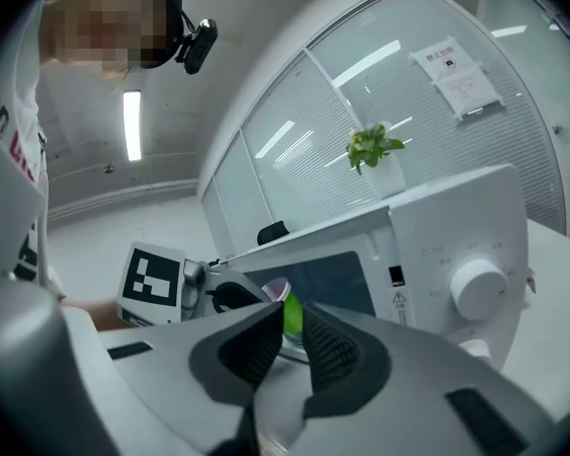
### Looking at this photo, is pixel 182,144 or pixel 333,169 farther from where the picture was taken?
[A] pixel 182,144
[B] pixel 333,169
A

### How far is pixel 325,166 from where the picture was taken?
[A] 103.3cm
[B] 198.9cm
A

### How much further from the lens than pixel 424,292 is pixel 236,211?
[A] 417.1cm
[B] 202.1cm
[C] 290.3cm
B

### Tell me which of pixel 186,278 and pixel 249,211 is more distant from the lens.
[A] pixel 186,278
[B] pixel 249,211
B

